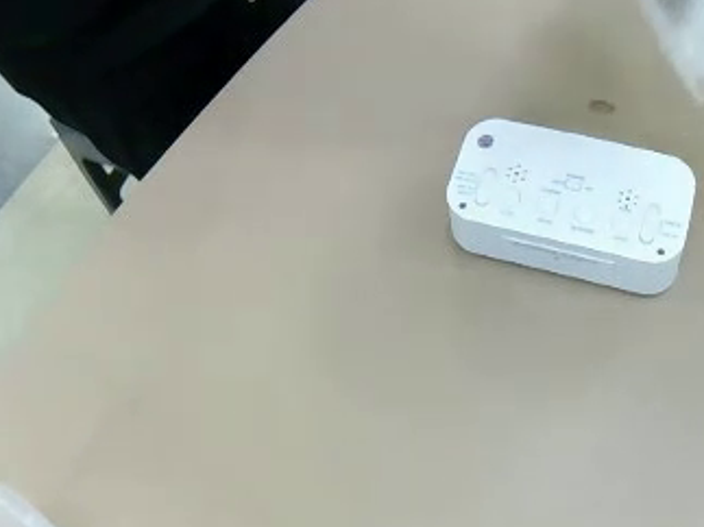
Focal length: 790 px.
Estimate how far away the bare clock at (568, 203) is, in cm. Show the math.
True span ≈ 13.6 cm
Edge pixels: (452, 175), (687, 233)
Apparent span = √((687 − 452)² + (233 − 175)²) = 242 px
Distance = focal length × true span ÷ apparent span = 790 × 13.6 ÷ 242 = 44.4 cm
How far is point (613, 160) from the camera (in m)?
0.43
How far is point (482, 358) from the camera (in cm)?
45.3
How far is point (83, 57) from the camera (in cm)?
58.5
